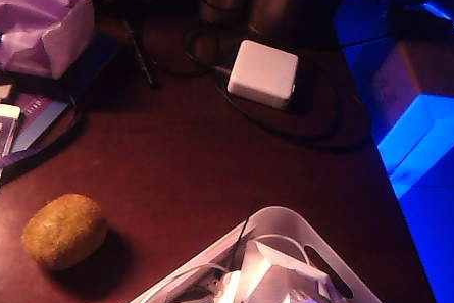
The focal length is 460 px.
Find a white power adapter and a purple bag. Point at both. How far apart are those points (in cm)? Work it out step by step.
White power adapter: pixel (263, 71), depth: about 58.1 cm
Purple bag: pixel (16, 26), depth: about 47.4 cm
Offset across the image: about 26.2 cm
Depth offset = 58.1 - 47.4 = 10.7 cm
Straight-line distance = sqrt(offset across the image^2 + depth offset^2) = sqrt(26.2^2 + 10.7^2) = 28.3 cm
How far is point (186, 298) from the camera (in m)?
0.403
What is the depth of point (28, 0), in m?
0.468
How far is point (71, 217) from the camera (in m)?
0.403
